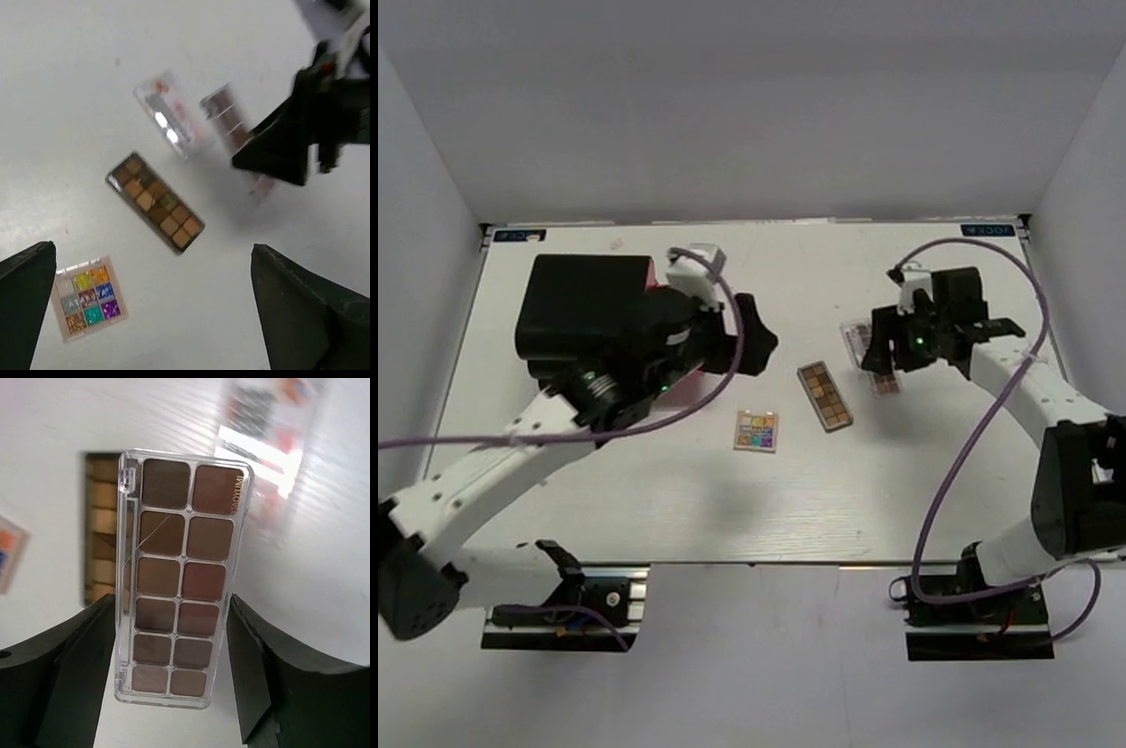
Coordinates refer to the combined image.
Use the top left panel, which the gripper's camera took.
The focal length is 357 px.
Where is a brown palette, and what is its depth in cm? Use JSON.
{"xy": [155, 203], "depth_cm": 43.4}
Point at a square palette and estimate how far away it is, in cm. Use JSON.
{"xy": [88, 298], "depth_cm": 37.7}
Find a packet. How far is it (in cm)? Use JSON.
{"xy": [171, 114], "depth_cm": 48.0}
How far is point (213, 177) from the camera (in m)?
0.480
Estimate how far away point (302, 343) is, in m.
0.093
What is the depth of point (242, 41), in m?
0.567
